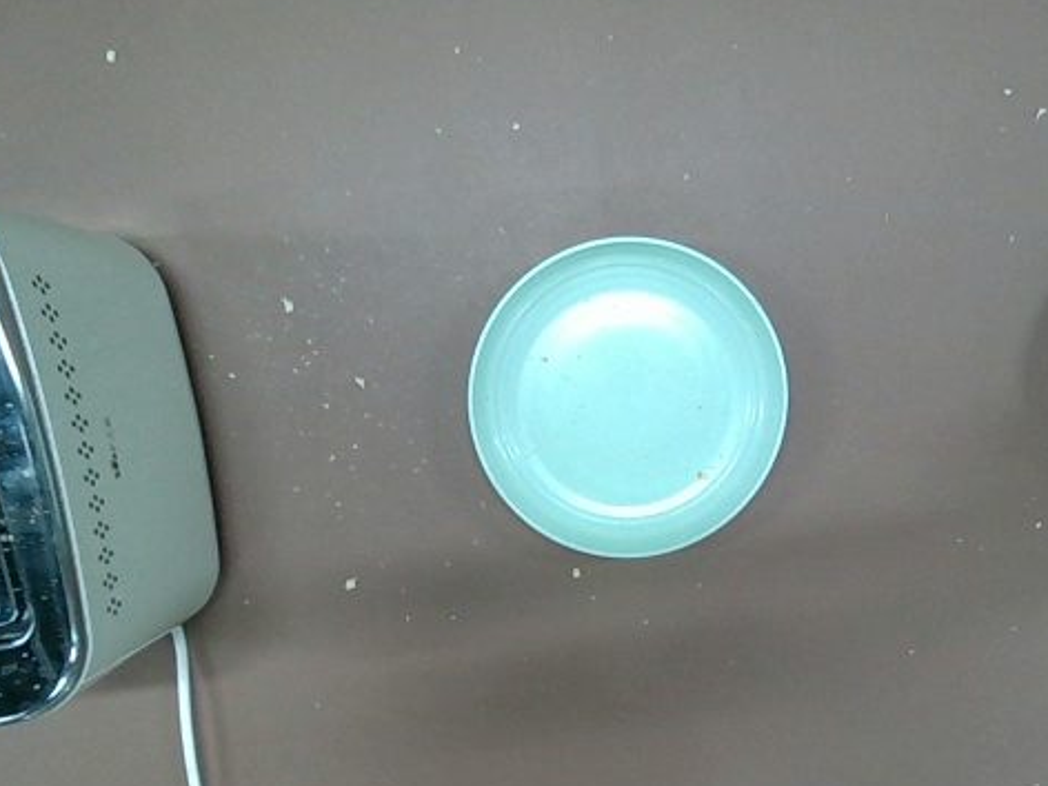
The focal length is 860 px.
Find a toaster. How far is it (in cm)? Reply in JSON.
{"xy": [41, 529], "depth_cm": 38.6}
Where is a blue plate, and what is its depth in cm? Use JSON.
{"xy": [629, 387], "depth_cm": 55.0}
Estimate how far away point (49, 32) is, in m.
0.51
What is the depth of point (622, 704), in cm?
59.3
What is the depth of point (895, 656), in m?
0.59
